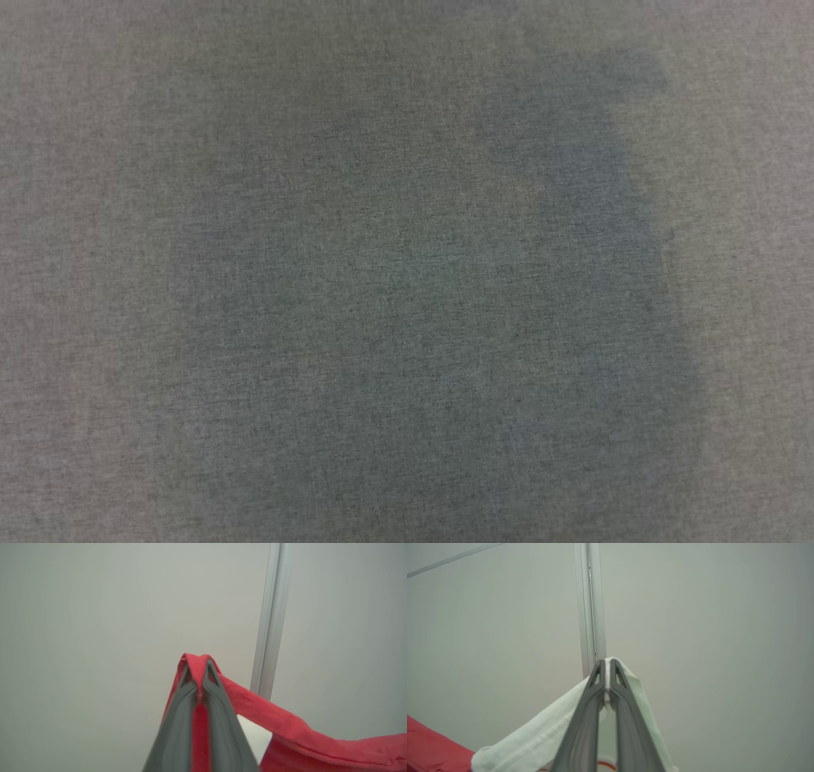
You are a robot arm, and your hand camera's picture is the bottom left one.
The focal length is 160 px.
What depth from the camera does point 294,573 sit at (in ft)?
1.337

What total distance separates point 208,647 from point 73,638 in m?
0.295

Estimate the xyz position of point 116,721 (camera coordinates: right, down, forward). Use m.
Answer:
(-0.200, 0.157, 0.357)

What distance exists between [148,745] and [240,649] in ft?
1.077

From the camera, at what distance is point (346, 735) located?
0.481 metres

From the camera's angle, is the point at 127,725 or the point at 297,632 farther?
the point at 297,632

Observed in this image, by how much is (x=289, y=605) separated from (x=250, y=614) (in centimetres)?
11.7

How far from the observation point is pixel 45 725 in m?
0.331

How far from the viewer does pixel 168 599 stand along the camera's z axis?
35.3 centimetres

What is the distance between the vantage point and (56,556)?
30.4cm

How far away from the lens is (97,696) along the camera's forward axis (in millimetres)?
344

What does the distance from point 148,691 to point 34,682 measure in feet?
0.791

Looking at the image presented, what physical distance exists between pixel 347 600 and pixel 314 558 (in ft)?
0.517

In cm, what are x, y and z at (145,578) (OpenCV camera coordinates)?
(-12.7, -16.9, 34.2)

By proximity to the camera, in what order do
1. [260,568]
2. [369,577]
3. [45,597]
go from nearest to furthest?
[45,597]
[260,568]
[369,577]

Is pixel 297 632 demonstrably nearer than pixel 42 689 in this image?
No

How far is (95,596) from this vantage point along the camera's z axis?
0.324m

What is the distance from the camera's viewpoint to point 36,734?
32.9cm

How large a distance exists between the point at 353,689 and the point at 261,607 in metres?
0.397

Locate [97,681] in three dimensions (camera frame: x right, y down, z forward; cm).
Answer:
(-23.3, 5.9, 34.0)

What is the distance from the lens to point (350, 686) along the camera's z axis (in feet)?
1.518

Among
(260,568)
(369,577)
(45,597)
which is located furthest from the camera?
(369,577)

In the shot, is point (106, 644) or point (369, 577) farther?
point (369, 577)
